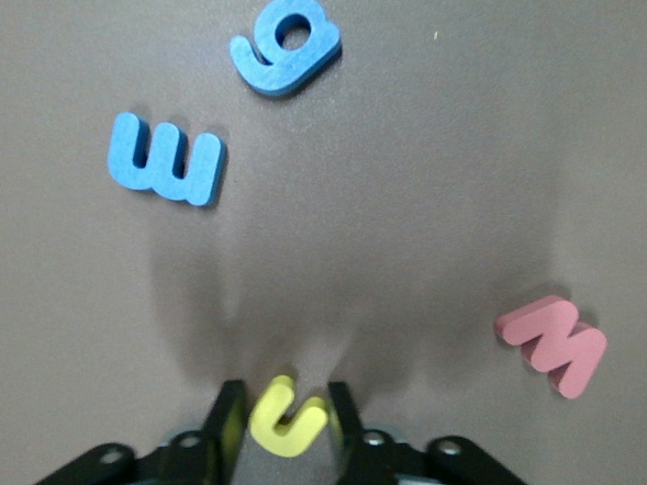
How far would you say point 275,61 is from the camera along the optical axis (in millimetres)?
135

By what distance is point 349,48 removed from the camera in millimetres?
142

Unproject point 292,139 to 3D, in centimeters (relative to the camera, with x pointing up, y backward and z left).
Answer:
(3.5, -14.6, 1.1)

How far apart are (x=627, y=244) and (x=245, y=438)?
155 mm

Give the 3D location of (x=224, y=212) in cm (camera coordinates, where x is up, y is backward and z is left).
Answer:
(1.1, -15.0, 3.5)

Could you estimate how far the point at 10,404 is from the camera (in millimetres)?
160

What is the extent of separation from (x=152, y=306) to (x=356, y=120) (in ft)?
0.326

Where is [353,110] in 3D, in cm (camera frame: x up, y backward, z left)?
(4.5, -14.5, -1.0)

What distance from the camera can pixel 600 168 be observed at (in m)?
0.146

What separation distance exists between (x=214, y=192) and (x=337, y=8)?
7.4 cm

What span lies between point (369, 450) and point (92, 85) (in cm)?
14.7

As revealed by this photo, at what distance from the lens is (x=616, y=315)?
15.2cm

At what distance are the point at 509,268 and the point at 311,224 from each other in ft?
0.234

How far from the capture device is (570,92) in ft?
0.469

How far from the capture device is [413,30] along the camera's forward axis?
0.463 ft

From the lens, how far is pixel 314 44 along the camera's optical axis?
0.440 feet

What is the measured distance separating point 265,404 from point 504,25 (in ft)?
0.496

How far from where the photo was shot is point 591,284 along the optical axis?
151 mm
